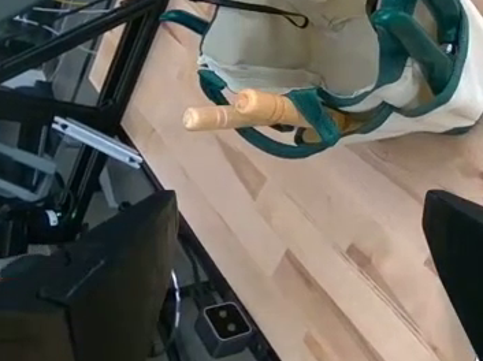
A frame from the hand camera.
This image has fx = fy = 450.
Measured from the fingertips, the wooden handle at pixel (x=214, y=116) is 19.5 cm away.
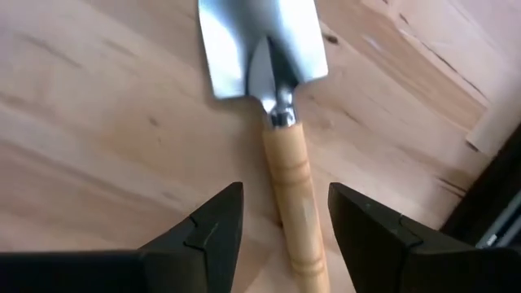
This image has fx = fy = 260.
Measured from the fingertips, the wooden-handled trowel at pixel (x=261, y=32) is 6.6 cm away.
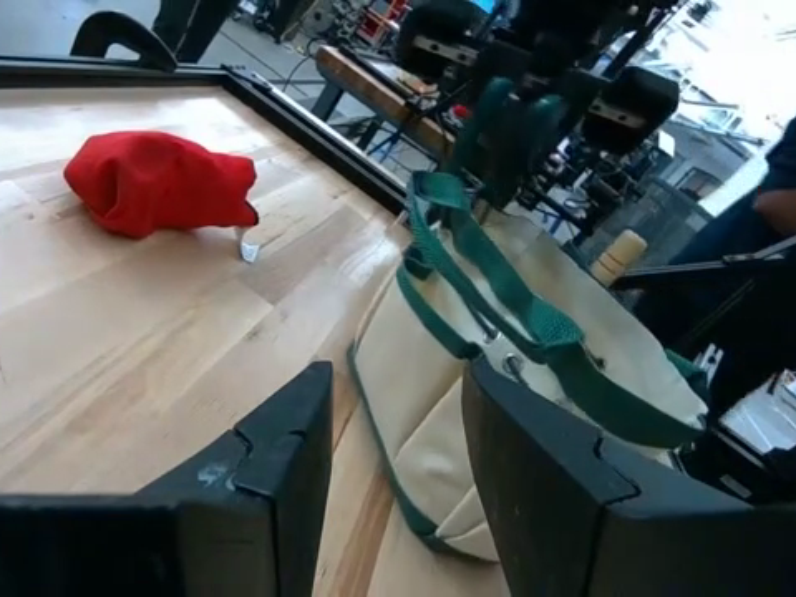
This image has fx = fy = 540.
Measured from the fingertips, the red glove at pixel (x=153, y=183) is 29.1 cm away.
